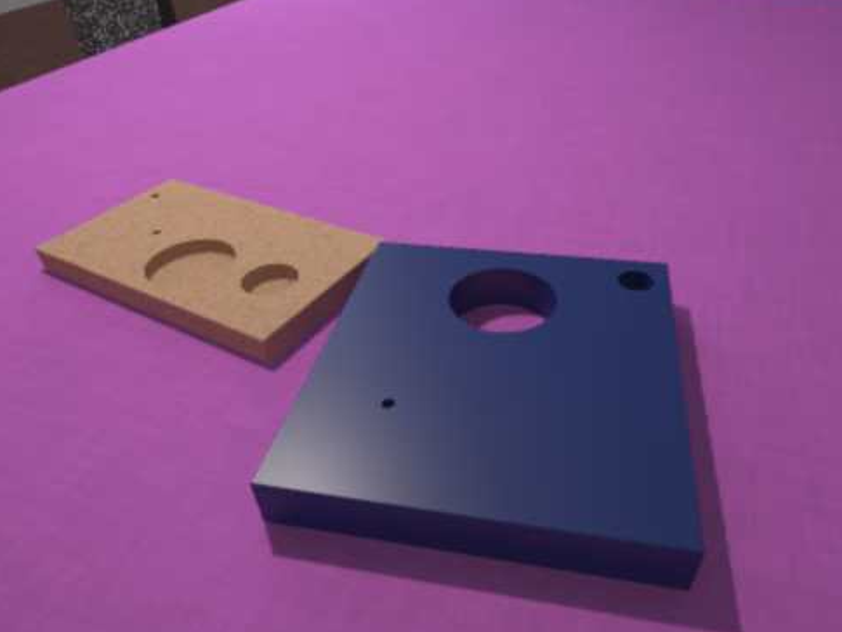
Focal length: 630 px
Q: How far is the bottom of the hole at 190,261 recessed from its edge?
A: ~7mm
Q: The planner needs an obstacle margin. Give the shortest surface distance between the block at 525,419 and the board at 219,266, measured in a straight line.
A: ~5mm
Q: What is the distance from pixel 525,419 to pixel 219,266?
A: ~193mm
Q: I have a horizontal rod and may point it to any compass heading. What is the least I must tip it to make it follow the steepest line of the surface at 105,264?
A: ~1 deg
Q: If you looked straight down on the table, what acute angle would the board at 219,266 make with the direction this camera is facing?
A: ~55 deg
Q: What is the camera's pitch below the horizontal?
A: ~37 deg
